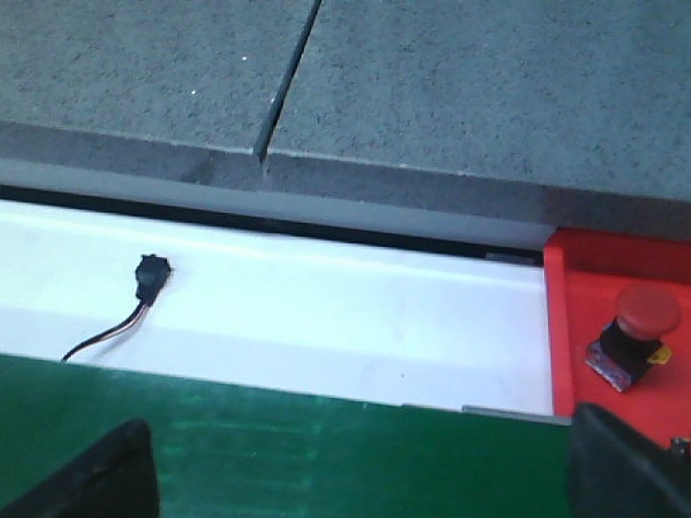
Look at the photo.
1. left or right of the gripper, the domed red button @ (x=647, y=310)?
right
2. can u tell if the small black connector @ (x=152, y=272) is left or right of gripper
left
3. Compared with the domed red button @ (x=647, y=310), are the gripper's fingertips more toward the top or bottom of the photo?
bottom
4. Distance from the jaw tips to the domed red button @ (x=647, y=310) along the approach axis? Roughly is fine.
253 mm
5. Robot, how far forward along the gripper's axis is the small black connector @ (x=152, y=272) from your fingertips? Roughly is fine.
346 mm
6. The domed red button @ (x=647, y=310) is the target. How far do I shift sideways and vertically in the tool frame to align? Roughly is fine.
171 mm right, 74 mm down
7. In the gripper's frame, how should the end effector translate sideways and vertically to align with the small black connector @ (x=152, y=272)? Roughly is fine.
159 mm left, 83 mm down
